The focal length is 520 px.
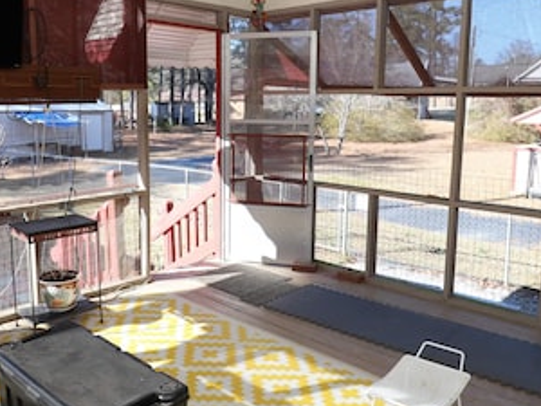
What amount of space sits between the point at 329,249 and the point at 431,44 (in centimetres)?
203

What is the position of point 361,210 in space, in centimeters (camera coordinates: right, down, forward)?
(80, 5, 471)

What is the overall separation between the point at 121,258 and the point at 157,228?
1023mm

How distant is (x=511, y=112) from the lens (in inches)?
155

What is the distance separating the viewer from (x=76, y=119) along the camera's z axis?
389cm

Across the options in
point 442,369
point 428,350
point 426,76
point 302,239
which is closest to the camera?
point 442,369

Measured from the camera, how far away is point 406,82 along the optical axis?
4265mm

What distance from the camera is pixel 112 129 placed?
415cm

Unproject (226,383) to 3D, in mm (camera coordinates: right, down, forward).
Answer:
(-259, 1014, 3051)

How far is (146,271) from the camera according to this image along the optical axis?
453 centimetres

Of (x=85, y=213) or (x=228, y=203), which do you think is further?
(x=228, y=203)

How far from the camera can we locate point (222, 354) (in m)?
3.36

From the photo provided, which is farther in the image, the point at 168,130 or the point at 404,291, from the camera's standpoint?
the point at 168,130

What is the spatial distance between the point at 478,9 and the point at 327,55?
129cm

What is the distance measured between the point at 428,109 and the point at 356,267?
5.05 feet

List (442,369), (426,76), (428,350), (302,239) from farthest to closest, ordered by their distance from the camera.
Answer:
(302,239) → (426,76) → (428,350) → (442,369)

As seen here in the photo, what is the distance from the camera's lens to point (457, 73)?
13.1 feet

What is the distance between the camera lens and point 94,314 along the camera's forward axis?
387 centimetres

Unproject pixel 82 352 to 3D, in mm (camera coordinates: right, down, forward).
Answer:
(-909, 711, 2526)

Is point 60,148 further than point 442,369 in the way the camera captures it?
Yes

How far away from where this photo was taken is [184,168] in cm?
673

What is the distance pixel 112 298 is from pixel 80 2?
7.47 ft

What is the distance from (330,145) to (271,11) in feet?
4.61
